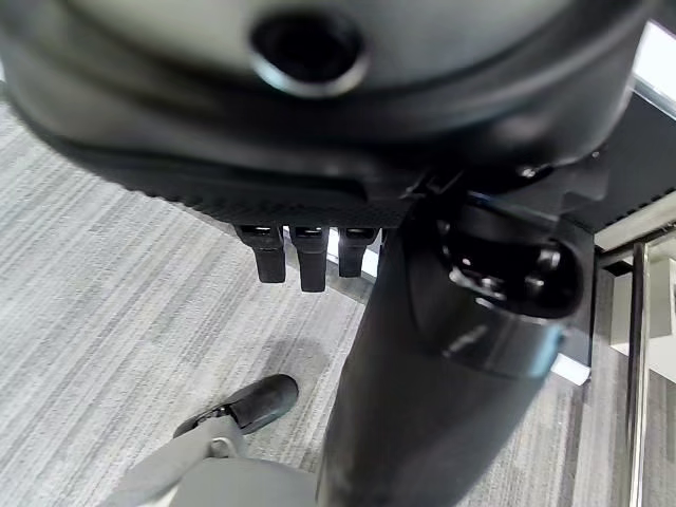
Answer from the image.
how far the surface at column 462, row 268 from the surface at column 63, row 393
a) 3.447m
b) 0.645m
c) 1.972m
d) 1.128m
b
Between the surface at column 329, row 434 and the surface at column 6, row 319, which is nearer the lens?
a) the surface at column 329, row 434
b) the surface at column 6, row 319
a
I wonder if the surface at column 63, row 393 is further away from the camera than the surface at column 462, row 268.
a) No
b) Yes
b
